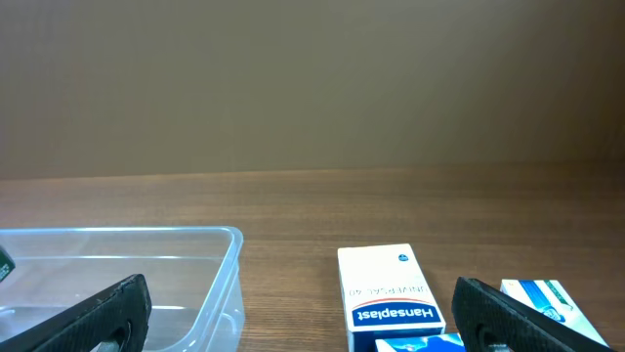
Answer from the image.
Along the viewing direction, how far away is point (134,179)?
Answer:
about 65.2 centimetres
Looking at this photo, what's the depth of point (140,58)?
Answer:
about 55.8 centimetres
Estimate depth: point (358,303).
Answer:
about 28.2 centimetres
Which is further into the scene, point (344,112) or point (517,275)?
Answer:
point (344,112)
camera distance: point (588,23) less than point (215,264)? Answer yes or no.
Answer:
no
